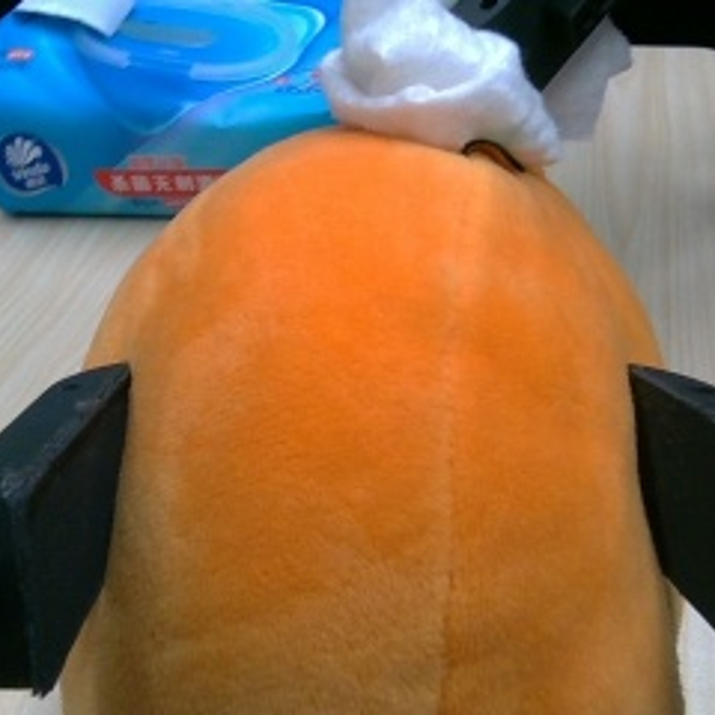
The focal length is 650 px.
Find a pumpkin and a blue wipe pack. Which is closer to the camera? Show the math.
Pumpkin: pixel (376, 329), depth ≈ 7.3 cm
Blue wipe pack: pixel (105, 123), depth ≈ 26.4 cm
Compare the depths: 7.3 < 26.4
Closer: pumpkin
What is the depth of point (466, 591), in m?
0.07
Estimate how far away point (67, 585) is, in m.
0.07
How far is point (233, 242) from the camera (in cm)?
8.3
